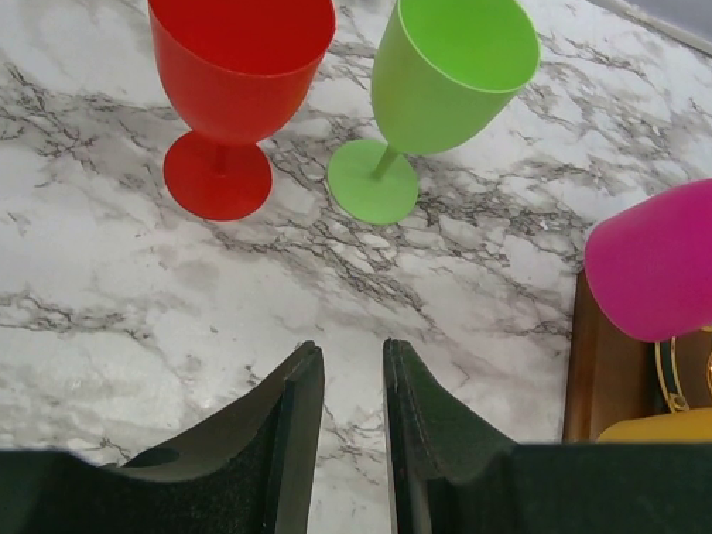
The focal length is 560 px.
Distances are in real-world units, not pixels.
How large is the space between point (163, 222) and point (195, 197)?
0.028m

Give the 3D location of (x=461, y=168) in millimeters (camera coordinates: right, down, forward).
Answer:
(90, -83, 470)

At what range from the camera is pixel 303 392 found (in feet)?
0.358

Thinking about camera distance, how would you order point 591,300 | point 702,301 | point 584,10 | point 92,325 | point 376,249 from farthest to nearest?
point 584,10, point 591,300, point 376,249, point 92,325, point 702,301

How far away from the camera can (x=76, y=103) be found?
1.283 feet

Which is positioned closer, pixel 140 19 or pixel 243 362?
pixel 243 362

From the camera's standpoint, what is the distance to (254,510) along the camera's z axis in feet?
0.223

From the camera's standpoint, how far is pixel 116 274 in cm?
35.7

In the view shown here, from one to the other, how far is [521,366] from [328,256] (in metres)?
0.170

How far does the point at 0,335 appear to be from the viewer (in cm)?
32.6

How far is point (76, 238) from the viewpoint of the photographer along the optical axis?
0.359 meters

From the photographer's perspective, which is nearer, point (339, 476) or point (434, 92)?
point (434, 92)

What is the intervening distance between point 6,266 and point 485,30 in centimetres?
31.8

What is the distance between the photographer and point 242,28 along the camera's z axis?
0.298 m

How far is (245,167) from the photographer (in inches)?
16.00

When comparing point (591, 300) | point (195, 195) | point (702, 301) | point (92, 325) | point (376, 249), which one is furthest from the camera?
point (591, 300)

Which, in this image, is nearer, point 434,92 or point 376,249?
point 434,92

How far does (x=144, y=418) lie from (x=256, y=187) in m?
0.174

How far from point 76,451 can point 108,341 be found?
0.065 m

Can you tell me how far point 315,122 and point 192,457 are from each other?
396 millimetres

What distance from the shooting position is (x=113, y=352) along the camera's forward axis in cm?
34.0

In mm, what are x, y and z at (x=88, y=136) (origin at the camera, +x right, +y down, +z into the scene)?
(-182, -89, 385)

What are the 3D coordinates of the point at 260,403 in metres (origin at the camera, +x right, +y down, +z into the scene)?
(-0.017, 0.024, 0.098)
